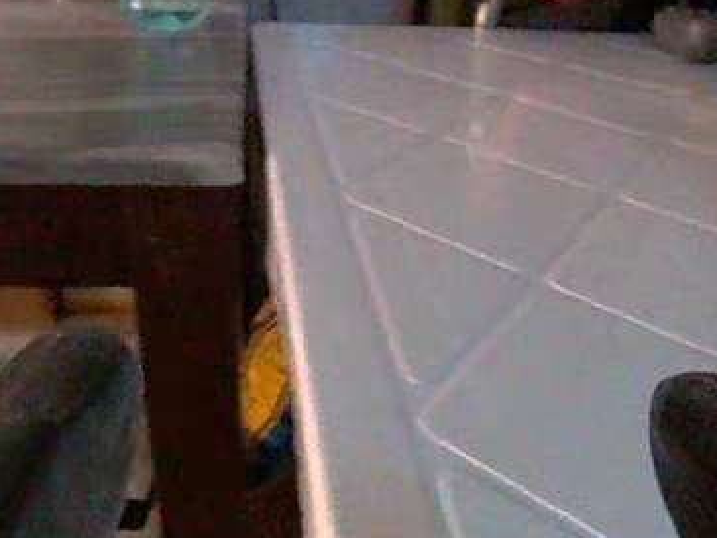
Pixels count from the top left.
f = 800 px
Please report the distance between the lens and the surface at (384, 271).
31 centimetres

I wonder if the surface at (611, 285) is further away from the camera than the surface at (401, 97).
No

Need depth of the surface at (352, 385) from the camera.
24 centimetres

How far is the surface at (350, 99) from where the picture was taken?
49 centimetres

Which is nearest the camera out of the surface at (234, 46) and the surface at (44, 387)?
The surface at (44, 387)

